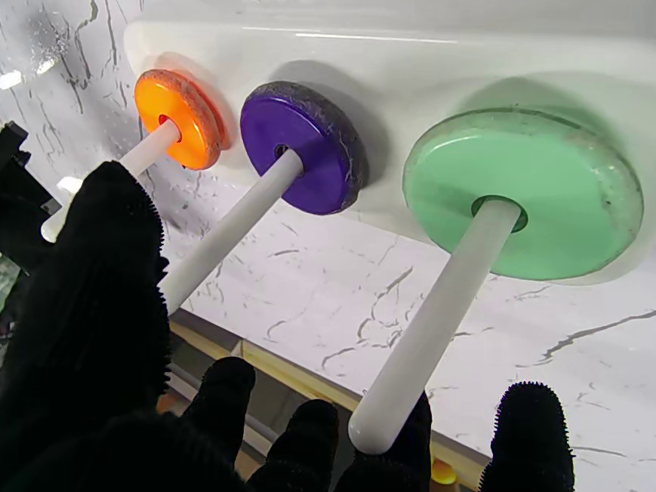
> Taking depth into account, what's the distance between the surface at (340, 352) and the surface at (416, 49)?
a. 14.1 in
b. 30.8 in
a.
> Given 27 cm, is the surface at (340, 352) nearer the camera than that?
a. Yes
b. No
b.
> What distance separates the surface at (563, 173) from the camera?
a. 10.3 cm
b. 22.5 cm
a.
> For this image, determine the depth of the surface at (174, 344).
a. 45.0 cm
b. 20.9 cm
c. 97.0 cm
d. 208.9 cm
c.
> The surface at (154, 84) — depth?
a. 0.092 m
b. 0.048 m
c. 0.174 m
c.
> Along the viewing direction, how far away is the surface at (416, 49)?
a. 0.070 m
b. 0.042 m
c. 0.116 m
c.
